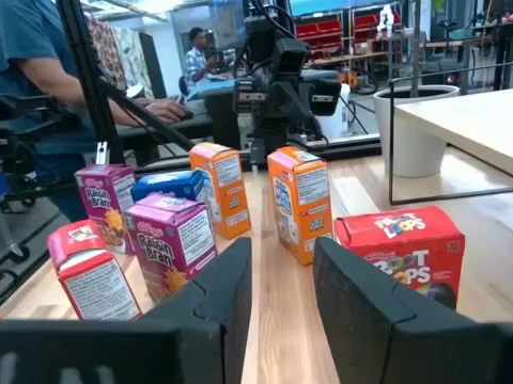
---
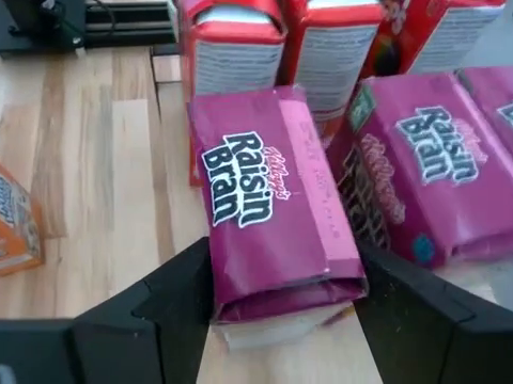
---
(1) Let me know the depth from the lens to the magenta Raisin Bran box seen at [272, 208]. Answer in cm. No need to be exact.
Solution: The camera is 9 cm from the magenta Raisin Bran box seen at [272, 208].
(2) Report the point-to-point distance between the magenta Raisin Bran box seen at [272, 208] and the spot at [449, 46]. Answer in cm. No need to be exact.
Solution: The distance is about 16 cm.
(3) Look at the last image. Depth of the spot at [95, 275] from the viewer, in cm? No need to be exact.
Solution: About 34 cm.
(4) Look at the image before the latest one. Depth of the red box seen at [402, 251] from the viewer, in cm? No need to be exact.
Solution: Somewhere near 21 cm.
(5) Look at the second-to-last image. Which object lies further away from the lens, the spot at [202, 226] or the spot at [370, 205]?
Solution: The spot at [370, 205] is further away.
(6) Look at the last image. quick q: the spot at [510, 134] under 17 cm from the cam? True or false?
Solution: true
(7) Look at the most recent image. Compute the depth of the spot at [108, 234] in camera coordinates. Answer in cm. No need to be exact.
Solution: I'd say 36 cm.
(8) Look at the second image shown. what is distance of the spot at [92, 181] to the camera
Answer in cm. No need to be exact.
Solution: Maybe 39 cm.
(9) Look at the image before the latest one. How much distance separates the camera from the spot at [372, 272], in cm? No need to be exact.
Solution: Maybe 8 cm.
